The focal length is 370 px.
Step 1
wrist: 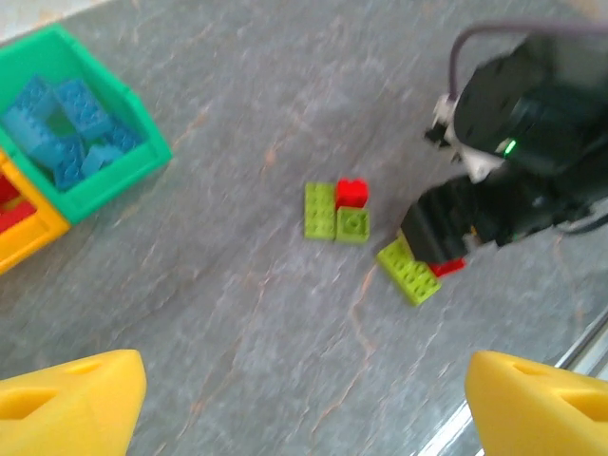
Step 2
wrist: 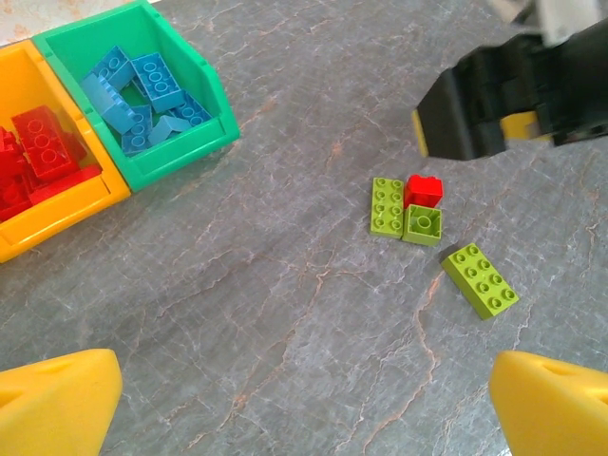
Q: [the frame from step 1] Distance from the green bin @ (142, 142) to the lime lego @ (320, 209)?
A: The vector from the lime lego @ (320, 209) to the green bin @ (142, 142) has a length of 208 mm.
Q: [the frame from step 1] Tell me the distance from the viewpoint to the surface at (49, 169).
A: The distance between the camera and the surface at (49, 169) comes out to 377 mm.
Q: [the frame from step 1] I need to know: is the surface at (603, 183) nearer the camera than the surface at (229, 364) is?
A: Yes
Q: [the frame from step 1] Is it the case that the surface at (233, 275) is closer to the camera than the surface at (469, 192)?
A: No
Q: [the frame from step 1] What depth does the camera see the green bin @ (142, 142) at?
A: The distance from the camera to the green bin @ (142, 142) is 407 mm.
